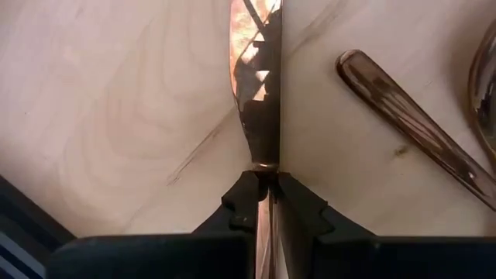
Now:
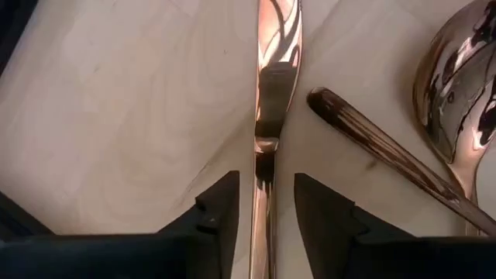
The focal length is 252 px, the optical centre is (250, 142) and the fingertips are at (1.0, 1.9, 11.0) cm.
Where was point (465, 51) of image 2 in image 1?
out of view
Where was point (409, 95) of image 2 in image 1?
[463, 70]
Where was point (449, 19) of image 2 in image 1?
out of view
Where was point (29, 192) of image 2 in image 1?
[3, 153]
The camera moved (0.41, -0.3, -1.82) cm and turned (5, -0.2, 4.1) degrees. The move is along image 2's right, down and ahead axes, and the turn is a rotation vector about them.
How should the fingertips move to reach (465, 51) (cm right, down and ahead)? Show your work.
Match in image 1: out of view, so can't triangulate
Estimated depth ≈ 9.1 cm
Right of the camera = (x − centre x) × depth ÷ focal length = (465 − 250) × 9.1 ÷ 252 = 7.8 cm
Down from the camera = (y − centre y) × depth ÷ focal length = (51 − 142) × 9.1 ÷ 252 = -3.3 cm
Offset = (right, down, depth) − fingertips = (7.8, -3.3, 9.1) − (1.0, 1.9, 11.0) = (6.8, -5.2, -1.9) cm
If I closed now, would that point be between the fingertips? no
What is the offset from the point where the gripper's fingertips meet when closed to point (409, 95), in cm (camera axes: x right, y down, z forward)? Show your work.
Match in image 1: (463, 70)
Lens distortion: small
Corrected for the turn = (463, 70) rotated by (-5, 0.2, -4.1) degrees = (455, 78)
Shift in x = 455 − 409 = 46 px
Pixels from centre = 455 − 250 = 205 px
Depth = (focal length × move right − pixels from centre × move ahead) ÷ shift = (252 × 0.41 − 205 × (-1.82)) ÷ 46 = (103.32 − (-373.1)) ÷ 46 = 476.42 ÷ 46 = 10.4 cm
Right of the camera = (x − centre x) × depth ÷ focal length = (409 − 250) × 10.4 ÷ 252 = 6.6 cm
Down from the camera = (y − centre y) × depth ÷ focal length = (95 − 142) × 10.4 ÷ 252 = -1.9 cm
Offset = (right, down, depth) − fingertips = (6.6, -1.9, 10.4) − (1.0, 1.9, 11.0) = (5.6, -3.8, -0.6) cm
If I closed now, would that point be between the fingertips? no
